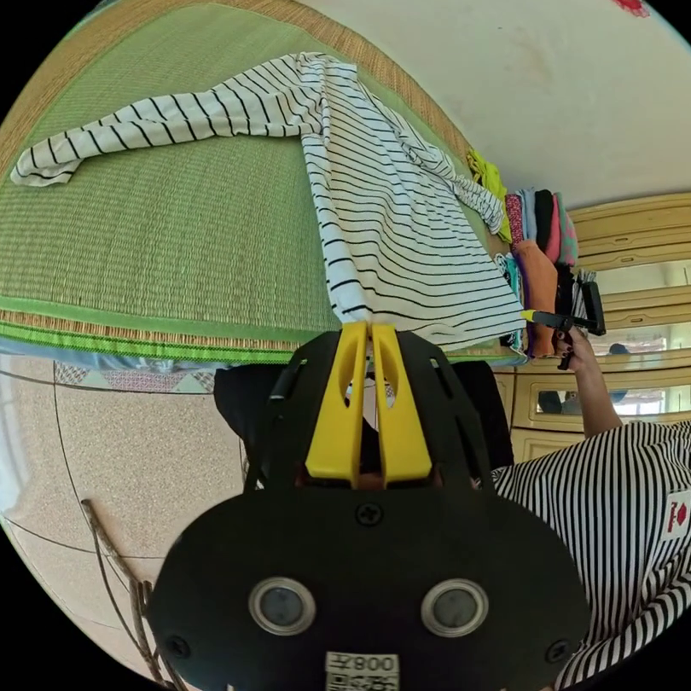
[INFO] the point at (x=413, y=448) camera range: 2.6 inches.
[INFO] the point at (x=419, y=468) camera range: 2.4 inches.
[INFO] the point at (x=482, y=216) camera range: 31.6 inches.
